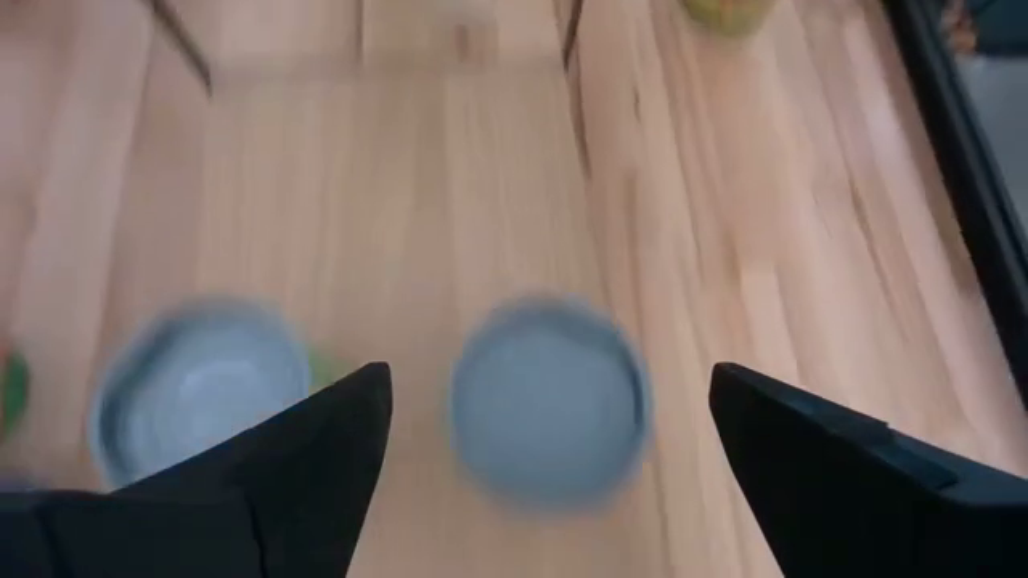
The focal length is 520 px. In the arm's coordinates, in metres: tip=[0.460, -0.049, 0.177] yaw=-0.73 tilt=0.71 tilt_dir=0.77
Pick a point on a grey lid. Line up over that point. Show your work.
Grey lid: pixel (209, 371)
Where the gripper would land: (530, 417)
Offset right in the image ≈ -0.101 m
Offset up in the image ≈ 0.011 m
Image right, in the arm's axes = (cos(yaw), sin(yaw)) = (cos(-0.73), sin(-0.73)) = (0.745, -0.667)
Image up, in the arm's axes = (-sin(yaw), cos(yaw)) = (0.667, 0.745)
Move = offset right × image right + offset up × image up = -0.101 × (0.745, -0.667) + 0.011 × (0.667, 0.745) = (-0.068, 0.076) m
New position = tip + move = (0.460, -0.049) + (-0.068, 0.076) = (0.392, 0.027) m
Distance to move = √((-0.068)² + 0.076²) = 0.102 m
Lined up before moving (within 0.02 m)? 0.102 ≥ 0.02, so no
